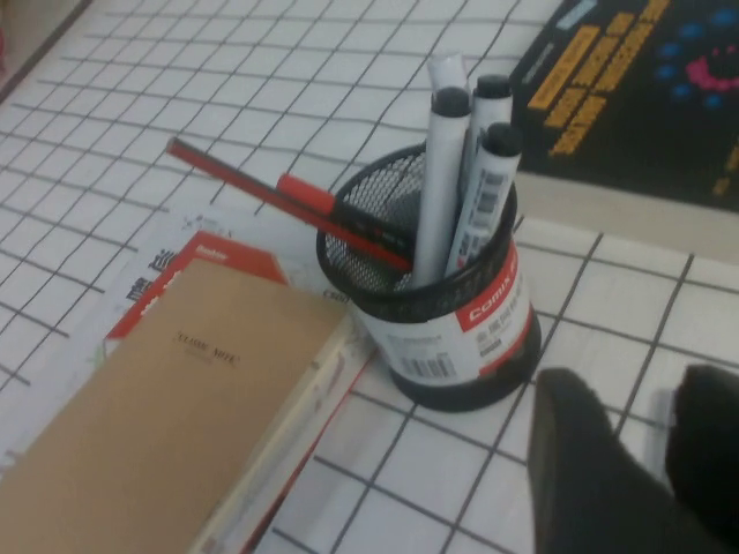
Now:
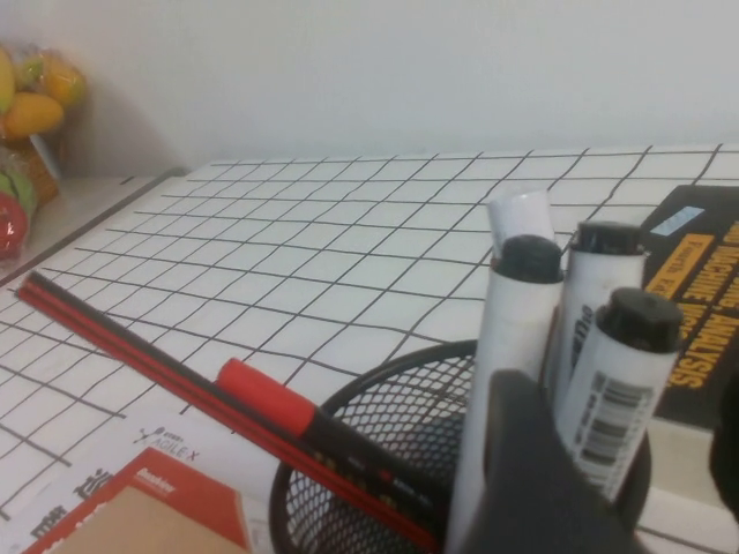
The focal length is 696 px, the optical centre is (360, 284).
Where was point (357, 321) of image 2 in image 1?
[334, 115]
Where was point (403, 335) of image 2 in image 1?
[373, 125]
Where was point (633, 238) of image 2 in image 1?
[505, 88]
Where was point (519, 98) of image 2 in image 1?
out of view
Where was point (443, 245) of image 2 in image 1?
[398, 38]
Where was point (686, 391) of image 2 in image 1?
[563, 156]
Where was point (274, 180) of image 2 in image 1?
out of view
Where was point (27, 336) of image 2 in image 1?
[51, 148]
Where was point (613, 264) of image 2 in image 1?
[494, 106]
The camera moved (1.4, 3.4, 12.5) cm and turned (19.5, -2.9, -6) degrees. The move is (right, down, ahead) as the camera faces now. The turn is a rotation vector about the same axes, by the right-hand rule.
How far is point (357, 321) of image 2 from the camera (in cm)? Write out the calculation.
Same point in image 1: (334, 115)
Lens distortion: small
Without the rotation = (334, 115) rotated by (-19.5, 2.9, 6) degrees = (375, 355)
Disparity in y = 355 - 321 = 34 px
Pixels from centre = 355 - 284 = 71 px
Depth = (focal length * move down - pixels from centre * move ahead) / disparity = (696 * 3.4 - 71 * 12.5) / 34 = (2366.4 - 887.5) / 34 = 1478.9 / 34 = 43.5 cm
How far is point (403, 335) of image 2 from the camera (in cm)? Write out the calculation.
Same point in image 1: (373, 125)
Lens distortion: small
Without the rotation = (373, 125) rotated by (-19.5, 2.9, 6) degrees = (412, 368)
Disparity in y = 368 - 335 = 33 px
Pixels from centre = 368 - 284 = 84 px
Depth = (focal length * move down - pixels from centre * move ahead) / disparity = (696 * 3.4 - 84 * 12.5) / 33 = (2366.4 - 1050) / 33 = 1316.4 / 33 = 39.9 cm
